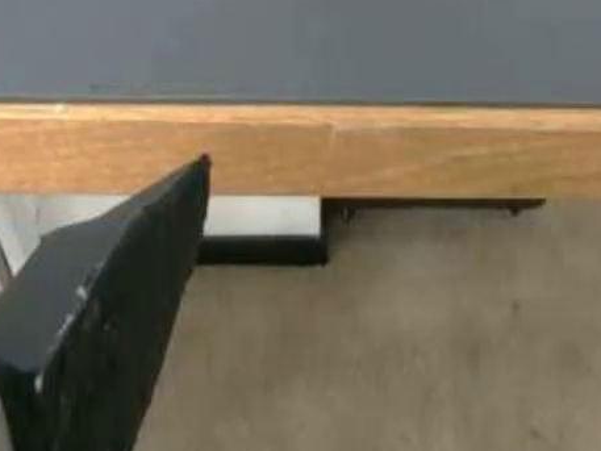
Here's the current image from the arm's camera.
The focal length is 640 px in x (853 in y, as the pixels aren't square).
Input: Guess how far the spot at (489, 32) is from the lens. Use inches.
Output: about 8.1 in
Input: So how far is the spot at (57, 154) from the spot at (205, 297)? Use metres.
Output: about 0.936 m
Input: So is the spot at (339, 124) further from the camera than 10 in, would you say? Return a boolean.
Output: false
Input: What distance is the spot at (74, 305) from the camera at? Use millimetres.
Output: about 90 mm
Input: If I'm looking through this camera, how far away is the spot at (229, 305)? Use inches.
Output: about 43.7 in
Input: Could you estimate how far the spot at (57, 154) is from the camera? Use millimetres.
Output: about 198 mm
